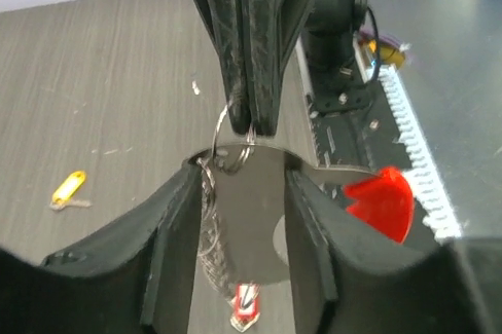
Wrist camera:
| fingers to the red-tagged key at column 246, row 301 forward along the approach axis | 2.5 inches |
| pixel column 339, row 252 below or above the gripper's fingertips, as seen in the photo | below |
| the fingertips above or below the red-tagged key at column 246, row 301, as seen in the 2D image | above |
